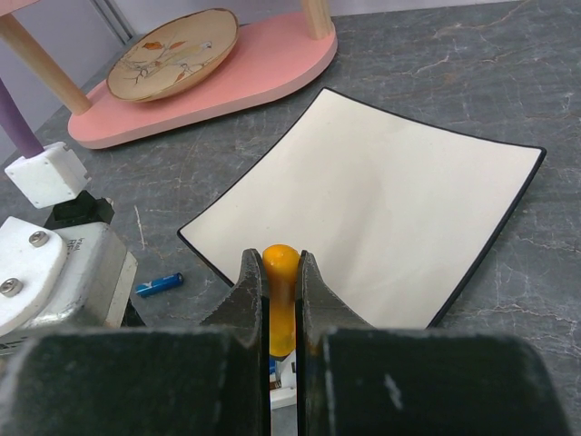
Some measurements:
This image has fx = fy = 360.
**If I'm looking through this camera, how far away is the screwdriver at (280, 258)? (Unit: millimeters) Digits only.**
131

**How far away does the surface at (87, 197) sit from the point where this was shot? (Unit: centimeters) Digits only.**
13.8

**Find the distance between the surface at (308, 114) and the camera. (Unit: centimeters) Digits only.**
36.2

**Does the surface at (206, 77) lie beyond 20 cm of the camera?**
yep

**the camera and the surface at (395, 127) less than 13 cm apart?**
nope

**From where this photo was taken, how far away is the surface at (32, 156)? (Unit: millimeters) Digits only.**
124

